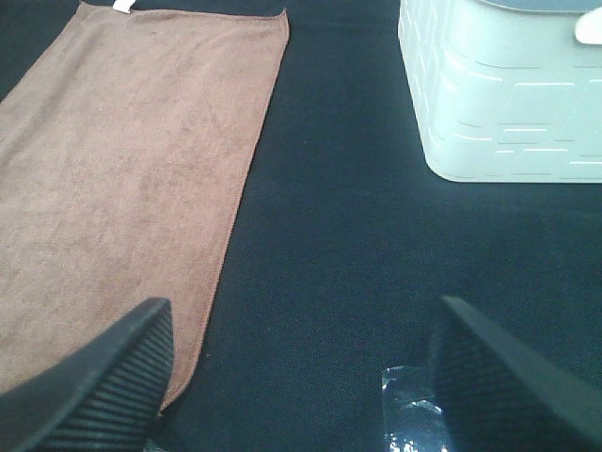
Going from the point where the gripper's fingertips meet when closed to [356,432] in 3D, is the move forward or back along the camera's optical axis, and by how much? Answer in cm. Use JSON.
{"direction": "forward", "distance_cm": 21.7}

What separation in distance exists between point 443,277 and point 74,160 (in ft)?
1.285

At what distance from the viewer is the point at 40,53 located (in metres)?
0.627

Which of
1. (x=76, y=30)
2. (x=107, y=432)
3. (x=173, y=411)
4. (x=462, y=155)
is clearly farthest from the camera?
(x=76, y=30)

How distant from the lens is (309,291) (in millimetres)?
408

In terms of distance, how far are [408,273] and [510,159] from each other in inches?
6.27

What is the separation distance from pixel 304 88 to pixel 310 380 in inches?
14.45

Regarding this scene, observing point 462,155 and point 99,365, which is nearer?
point 99,365

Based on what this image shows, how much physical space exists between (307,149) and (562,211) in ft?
0.875

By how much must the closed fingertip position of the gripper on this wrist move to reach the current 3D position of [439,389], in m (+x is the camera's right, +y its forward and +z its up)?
(0.033, -0.006, -0.012)

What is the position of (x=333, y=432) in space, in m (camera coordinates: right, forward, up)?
(0.023, 0.337, -0.158)

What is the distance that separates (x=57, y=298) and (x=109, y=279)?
4.2 cm

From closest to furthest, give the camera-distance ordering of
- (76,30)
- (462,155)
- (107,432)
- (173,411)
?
(107,432) → (173,411) → (462,155) → (76,30)

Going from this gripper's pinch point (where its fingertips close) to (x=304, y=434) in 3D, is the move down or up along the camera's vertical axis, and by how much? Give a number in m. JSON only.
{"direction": "down", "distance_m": 0.128}

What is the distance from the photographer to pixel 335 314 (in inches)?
15.54

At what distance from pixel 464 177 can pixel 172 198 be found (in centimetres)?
29.9

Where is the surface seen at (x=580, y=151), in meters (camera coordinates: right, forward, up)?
(0.269, 0.457, 0.056)

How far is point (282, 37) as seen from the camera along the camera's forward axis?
66.5 centimetres

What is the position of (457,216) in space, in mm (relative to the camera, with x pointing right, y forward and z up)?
(154, 466, -6)

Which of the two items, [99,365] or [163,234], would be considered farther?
[163,234]

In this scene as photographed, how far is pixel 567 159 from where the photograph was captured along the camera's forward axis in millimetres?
467

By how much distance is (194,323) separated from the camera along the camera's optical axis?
38.7 cm

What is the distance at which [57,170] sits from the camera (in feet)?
1.616

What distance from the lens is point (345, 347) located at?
0.377 metres

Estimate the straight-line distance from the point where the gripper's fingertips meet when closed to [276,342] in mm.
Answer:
269

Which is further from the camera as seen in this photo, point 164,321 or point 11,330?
point 11,330

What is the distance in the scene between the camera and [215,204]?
0.468 meters
